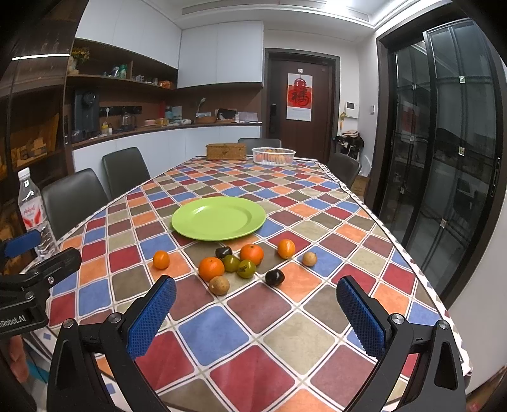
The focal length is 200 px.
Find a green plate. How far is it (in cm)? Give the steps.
Location: (219, 217)
Edges: (171, 220), (266, 216)
Apparent size = sqrt((266 - 171)^2 + (220 - 216)^2) = 95 px
True size ≈ 22.1 cm
Depth = focal length * true size / apparent size = 200 * 22.1 / 95 = 46.5 cm
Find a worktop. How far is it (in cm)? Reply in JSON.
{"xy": [285, 333], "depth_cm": 21.0}
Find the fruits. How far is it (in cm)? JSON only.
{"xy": [231, 263], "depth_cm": 30.1}
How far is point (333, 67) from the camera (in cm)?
188.2
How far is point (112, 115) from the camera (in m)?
1.247
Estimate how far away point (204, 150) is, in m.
2.167
